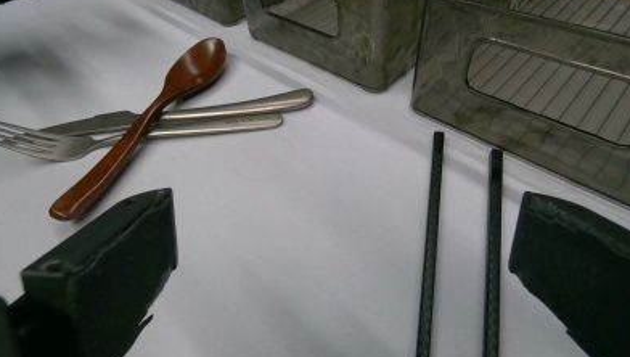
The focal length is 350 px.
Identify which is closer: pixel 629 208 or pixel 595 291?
pixel 595 291

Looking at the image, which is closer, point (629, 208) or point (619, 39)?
point (619, 39)

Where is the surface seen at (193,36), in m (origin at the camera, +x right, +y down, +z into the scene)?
(-0.117, -0.137, 0.331)

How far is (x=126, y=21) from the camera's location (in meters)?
0.370

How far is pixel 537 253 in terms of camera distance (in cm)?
8.1

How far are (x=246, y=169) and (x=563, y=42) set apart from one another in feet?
0.551

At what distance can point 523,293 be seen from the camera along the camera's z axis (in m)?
0.149

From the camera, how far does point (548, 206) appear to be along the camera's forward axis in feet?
0.255

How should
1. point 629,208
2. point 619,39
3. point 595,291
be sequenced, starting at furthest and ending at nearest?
point 629,208 > point 619,39 > point 595,291

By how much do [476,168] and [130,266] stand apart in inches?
7.13

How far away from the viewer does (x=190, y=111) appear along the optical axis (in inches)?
9.56

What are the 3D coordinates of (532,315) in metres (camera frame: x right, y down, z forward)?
(0.088, 0.055, 0.143)

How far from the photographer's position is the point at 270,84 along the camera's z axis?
0.266m

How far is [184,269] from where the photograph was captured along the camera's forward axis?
0.171 meters

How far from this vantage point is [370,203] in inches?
7.34

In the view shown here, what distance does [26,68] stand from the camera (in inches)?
12.63

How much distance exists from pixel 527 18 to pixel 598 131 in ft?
0.331

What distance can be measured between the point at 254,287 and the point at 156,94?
0.621ft

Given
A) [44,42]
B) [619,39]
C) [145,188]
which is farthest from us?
[44,42]

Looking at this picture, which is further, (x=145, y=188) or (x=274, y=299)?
(x=145, y=188)

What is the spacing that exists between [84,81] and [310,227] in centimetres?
25.6

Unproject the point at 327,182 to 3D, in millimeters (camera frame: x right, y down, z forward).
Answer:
(7, 2, 199)

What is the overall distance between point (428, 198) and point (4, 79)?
38.2cm
